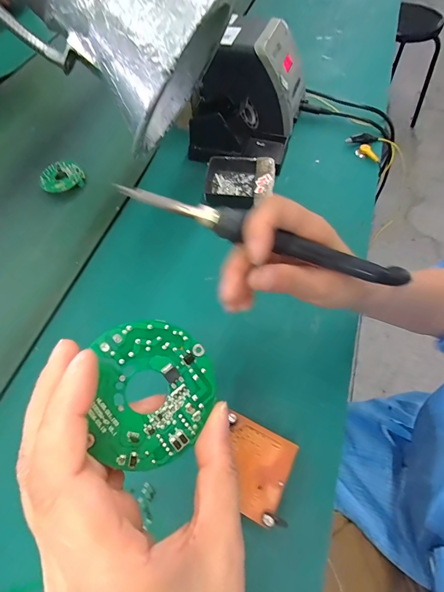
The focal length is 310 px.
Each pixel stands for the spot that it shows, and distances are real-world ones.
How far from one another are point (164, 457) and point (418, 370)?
110.4cm

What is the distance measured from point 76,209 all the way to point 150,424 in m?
0.429

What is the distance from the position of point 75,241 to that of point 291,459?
398 millimetres

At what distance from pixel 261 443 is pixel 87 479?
0.734ft

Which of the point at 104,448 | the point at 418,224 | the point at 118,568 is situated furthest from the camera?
the point at 418,224

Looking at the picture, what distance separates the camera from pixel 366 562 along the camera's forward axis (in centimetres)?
35.6

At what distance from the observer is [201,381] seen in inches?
6.06

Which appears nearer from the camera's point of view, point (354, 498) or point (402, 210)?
point (354, 498)

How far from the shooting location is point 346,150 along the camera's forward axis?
0.501 m

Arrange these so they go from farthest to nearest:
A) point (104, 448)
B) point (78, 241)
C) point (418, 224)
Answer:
point (418, 224) > point (78, 241) > point (104, 448)

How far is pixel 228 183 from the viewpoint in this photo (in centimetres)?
46.9

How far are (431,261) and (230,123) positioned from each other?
1.085 m

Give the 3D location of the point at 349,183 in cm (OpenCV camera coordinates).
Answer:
(20.1, -17.6, 48.5)

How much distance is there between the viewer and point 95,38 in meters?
0.271

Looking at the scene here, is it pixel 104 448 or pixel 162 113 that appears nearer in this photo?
pixel 104 448

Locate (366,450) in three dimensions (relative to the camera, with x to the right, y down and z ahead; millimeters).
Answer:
(203, 218, 436)

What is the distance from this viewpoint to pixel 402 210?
134.0cm

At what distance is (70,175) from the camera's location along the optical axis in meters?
0.480

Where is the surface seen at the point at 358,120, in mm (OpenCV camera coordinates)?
(224, -289, 510)

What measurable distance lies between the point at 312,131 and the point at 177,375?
520 millimetres

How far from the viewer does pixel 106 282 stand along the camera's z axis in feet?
1.194

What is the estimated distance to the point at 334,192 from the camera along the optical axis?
0.504 m

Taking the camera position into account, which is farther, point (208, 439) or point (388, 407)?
point (388, 407)
